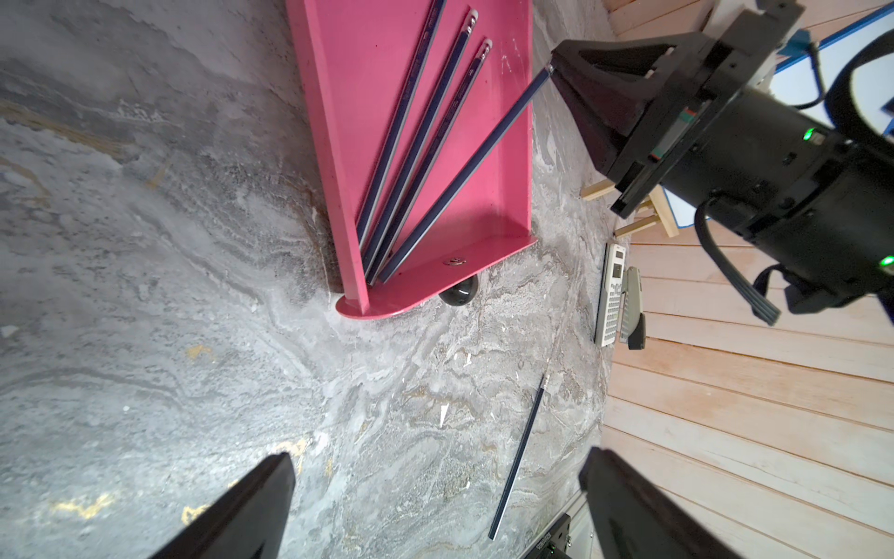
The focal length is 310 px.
Q: From the wrist cam's point of view, where is the open drawer at 508,214 relative to the gripper's aim, horizontally and vertically (cm)?
A: Right 6 cm; up 2 cm.
Q: Required end-effector translation to the dark pencil at 468,171 (cm)?
A: Right 2 cm; up 6 cm; forward 14 cm.
Q: Is the open drawer at 508,214 still farther away than 9 cm along the line the tool tip is pointing? Write 1 for yes and 0 for no.
A: 1
